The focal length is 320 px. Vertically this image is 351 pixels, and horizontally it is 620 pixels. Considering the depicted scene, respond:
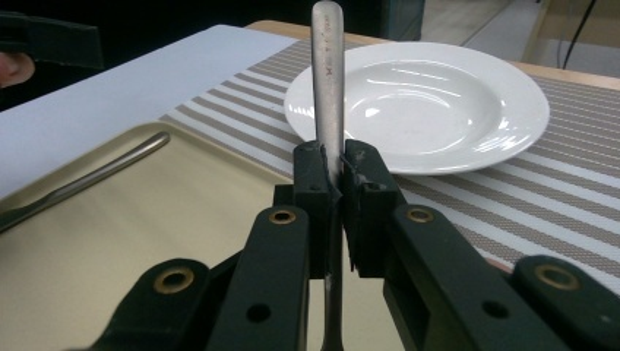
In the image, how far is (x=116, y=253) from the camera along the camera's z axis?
0.217 m

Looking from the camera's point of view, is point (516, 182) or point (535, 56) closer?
point (516, 182)

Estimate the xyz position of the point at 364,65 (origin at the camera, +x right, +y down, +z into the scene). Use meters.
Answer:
(0.059, -0.118, 0.334)

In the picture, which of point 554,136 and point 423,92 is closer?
point 554,136

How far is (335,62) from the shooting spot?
105 mm

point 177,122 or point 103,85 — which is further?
point 103,85

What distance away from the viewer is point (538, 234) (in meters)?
0.198

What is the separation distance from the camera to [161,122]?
1.036 ft

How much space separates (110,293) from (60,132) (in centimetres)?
25.5

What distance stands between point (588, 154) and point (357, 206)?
26.9cm

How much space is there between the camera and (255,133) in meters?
0.312

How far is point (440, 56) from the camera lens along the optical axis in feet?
1.066

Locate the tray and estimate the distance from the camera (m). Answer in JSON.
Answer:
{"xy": [167, 242], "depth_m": 0.220}

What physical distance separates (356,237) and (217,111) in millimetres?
304

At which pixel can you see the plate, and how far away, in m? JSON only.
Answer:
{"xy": [426, 103], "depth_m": 0.309}

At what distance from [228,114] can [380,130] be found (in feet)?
0.535

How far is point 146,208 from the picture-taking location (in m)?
0.246

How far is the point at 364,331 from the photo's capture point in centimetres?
16.4

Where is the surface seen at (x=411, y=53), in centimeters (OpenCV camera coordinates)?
(10.9, -13.1, 33.6)
